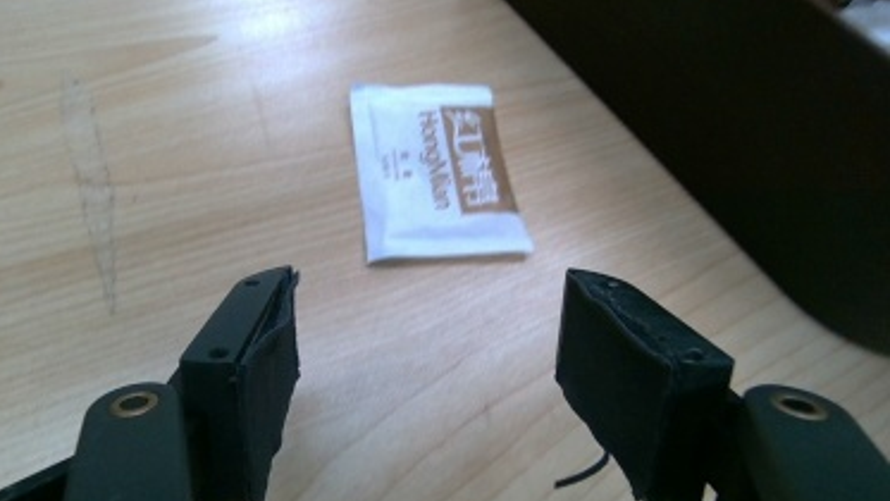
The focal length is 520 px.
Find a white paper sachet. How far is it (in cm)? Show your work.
Position in the image: (435, 187)
Edges: (358, 177), (502, 163)
Size in the image = √((502 − 358)² + (177 − 163)²) = 145 px
Actual size ≈ 4.7 cm
Depth = focal length × actual size ÷ size in the image = 520 × 4.7 ÷ 145 = 16.9 cm
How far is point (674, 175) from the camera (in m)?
0.177
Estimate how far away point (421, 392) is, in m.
0.134
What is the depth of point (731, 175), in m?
0.159
